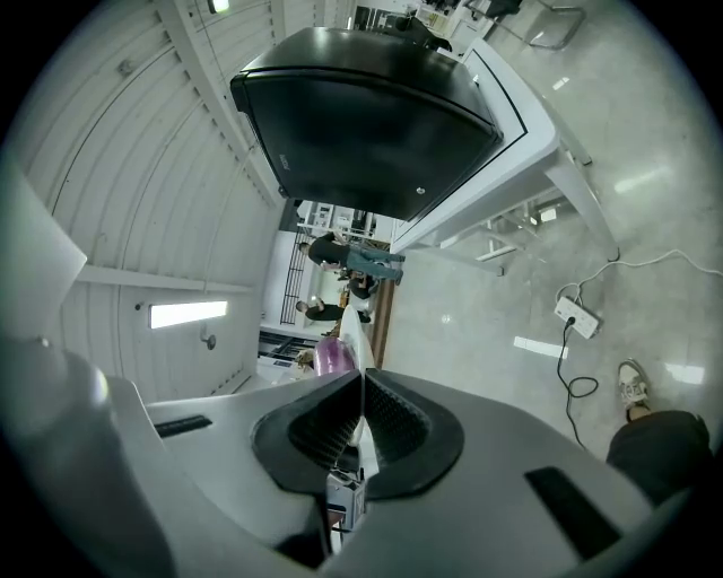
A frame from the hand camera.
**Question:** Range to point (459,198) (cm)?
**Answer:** Around 35.4 centimetres

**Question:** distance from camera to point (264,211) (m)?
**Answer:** Around 3.210 metres

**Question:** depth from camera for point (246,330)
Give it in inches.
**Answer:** Around 131.1 inches

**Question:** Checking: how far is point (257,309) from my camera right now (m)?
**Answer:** Around 3.443 metres

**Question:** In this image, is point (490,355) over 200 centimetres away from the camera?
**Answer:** No

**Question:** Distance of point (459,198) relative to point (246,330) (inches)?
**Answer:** Around 169.4 inches

